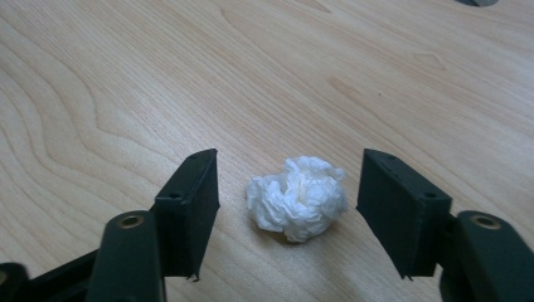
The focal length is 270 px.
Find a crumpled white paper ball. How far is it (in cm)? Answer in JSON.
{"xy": [297, 199], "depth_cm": 10.0}
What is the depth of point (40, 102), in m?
0.144
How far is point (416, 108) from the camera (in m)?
0.153
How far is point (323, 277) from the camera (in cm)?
11.1
